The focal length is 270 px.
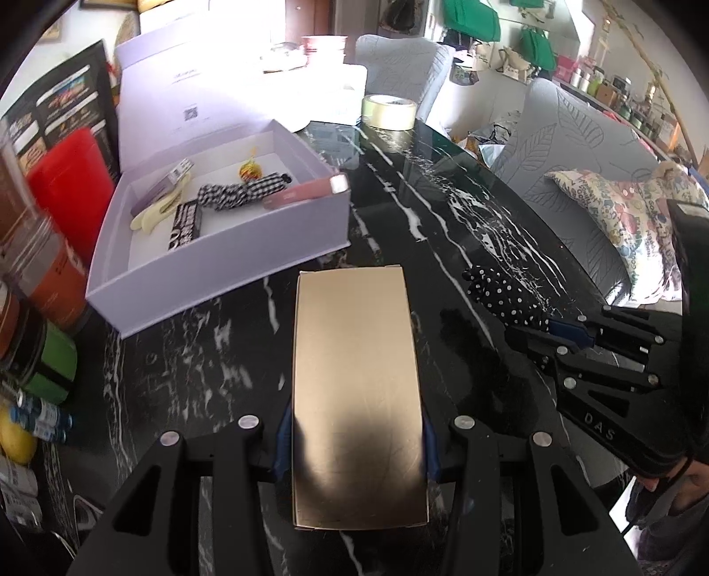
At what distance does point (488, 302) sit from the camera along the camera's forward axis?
17.6 cm

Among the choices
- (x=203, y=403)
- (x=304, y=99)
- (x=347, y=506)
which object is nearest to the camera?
(x=347, y=506)

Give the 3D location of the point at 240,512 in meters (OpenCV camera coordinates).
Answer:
(-0.026, 0.048, 0.043)

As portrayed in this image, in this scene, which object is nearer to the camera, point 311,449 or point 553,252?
point 311,449

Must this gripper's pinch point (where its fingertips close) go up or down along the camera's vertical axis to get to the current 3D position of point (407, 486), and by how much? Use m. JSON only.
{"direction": "down", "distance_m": 0.027}

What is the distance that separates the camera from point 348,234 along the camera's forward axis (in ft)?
0.811

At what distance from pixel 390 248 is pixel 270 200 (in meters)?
0.121

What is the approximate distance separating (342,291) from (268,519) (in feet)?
0.460

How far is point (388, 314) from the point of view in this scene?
10.1 cm

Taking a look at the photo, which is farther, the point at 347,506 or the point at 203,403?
the point at 203,403

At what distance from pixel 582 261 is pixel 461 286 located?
354 mm

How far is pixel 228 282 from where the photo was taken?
199 mm

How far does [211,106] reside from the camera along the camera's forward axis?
0.843ft

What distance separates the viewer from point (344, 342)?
0.317 ft

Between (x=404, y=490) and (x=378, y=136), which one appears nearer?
(x=404, y=490)

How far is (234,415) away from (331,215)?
159 millimetres

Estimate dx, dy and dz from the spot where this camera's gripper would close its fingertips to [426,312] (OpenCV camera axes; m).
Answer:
(0.056, -0.025, 0.073)

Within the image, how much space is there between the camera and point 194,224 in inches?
8.62

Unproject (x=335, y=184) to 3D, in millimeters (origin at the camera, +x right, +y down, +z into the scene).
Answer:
(-11, -69, 152)

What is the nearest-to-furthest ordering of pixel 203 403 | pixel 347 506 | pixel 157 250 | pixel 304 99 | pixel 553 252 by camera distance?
1. pixel 347 506
2. pixel 203 403
3. pixel 157 250
4. pixel 553 252
5. pixel 304 99

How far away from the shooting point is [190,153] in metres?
0.269

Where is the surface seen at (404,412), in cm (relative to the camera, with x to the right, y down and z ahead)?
(1.7, 3.8, 8.5)

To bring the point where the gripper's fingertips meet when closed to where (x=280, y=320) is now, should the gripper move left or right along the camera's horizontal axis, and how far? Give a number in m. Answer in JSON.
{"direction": "left", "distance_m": 0.053}

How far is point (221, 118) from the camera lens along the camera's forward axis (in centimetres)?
26.6

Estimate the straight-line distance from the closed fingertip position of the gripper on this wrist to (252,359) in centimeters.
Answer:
8.2

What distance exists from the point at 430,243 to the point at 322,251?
10.3 cm
